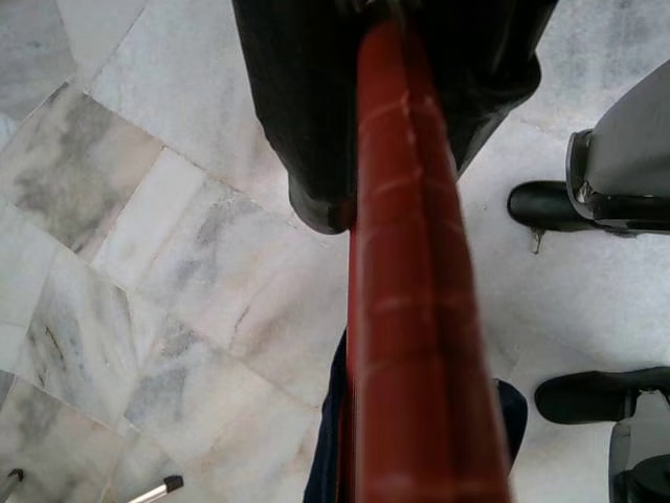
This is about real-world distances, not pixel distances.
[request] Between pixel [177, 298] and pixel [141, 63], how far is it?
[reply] 446mm
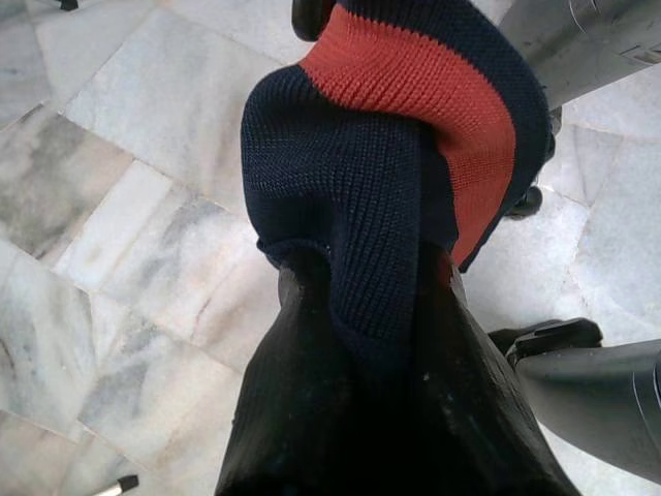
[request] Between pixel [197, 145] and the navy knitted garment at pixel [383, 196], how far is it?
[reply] 849mm
